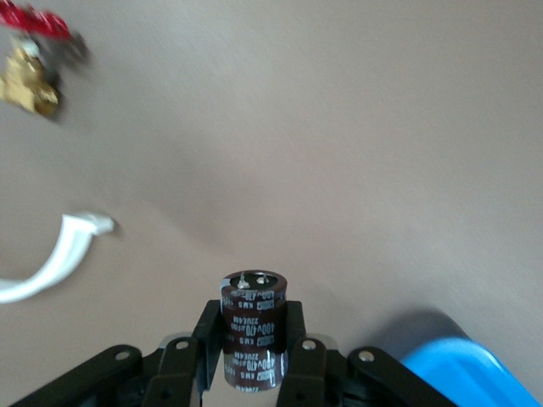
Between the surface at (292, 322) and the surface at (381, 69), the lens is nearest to the surface at (292, 322).
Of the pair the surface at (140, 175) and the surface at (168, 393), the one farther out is the surface at (140, 175).
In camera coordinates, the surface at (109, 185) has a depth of 11 in.
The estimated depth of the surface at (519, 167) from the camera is 10 in.
